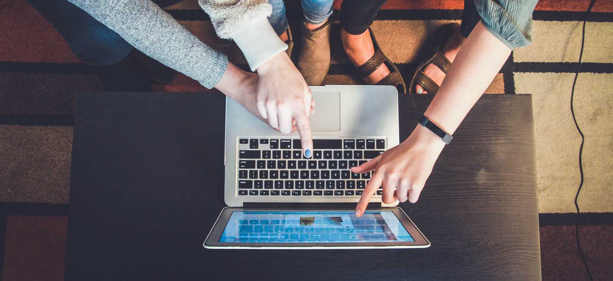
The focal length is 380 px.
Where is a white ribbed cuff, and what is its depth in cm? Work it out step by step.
Position in the image: (258, 42)
Edge pixels: (238, 29), (278, 53)
Size in the image = √((278 - 238)² + (53 - 29)²) = 47 px
Physical size ≈ 7.3 cm
Distance = focal length × physical size / size in the image = 380 × 7.3 / 47 = 59.0 cm
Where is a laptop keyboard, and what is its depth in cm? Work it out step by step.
Position in the image: (305, 171)
Edge pixels: (238, 169), (384, 149)
Size in the image = √((384 - 238)² + (169 - 149)²) = 147 px
Physical size ≈ 25.1 cm
Distance = focal length × physical size / size in the image = 380 × 25.1 / 147 = 64.9 cm
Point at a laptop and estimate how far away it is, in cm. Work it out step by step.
Position in the image: (313, 182)
Edge pixels: (203, 245), (398, 144)
Size in the image = √((398 - 203)² + (245 - 144)²) = 220 px
Physical size ≈ 37.3 cm
Distance = focal length × physical size / size in the image = 380 × 37.3 / 220 = 64.4 cm
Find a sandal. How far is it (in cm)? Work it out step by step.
Position in the image: (434, 60)
Edge pixels: (412, 90), (453, 23)
Size in the image = √((453 - 412)² + (90 - 23)²) = 79 px
Physical size ≈ 21.1 cm
Distance = focal length × physical size / size in the image = 380 × 21.1 / 79 = 101.5 cm
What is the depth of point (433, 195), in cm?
65.6
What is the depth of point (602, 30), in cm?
108.7
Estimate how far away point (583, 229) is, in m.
1.055
